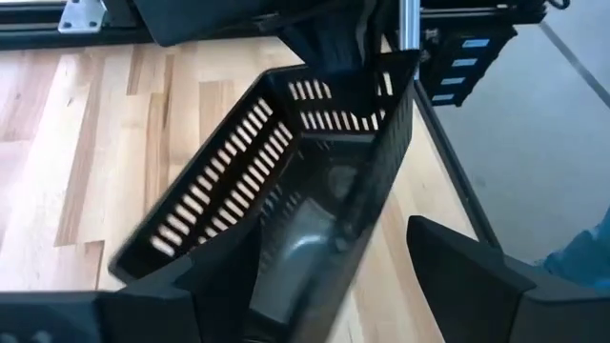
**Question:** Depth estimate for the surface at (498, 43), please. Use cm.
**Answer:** 56.2 cm.

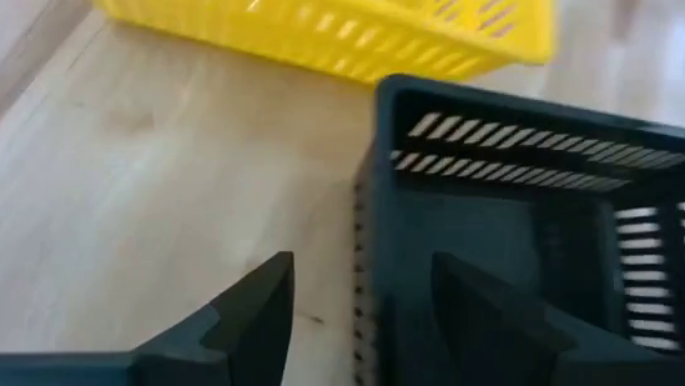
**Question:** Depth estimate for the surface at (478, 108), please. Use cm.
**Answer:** 12.7 cm.

